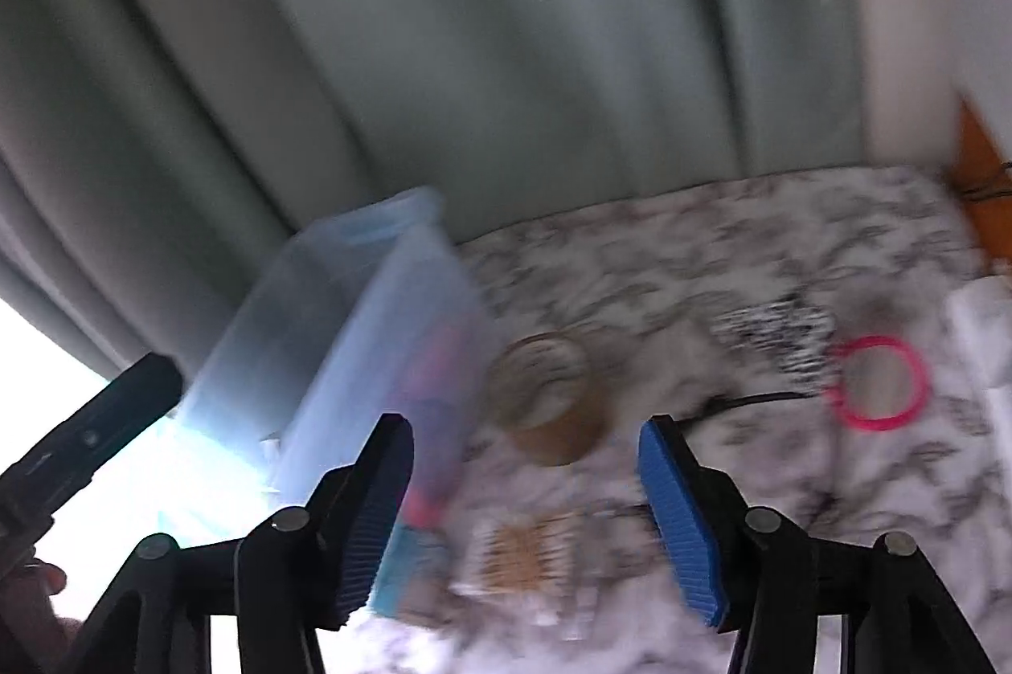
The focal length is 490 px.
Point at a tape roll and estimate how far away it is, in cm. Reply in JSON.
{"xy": [532, 370], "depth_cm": 39.1}
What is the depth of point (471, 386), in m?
0.410
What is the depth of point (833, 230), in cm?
35.6
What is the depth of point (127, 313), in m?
0.331
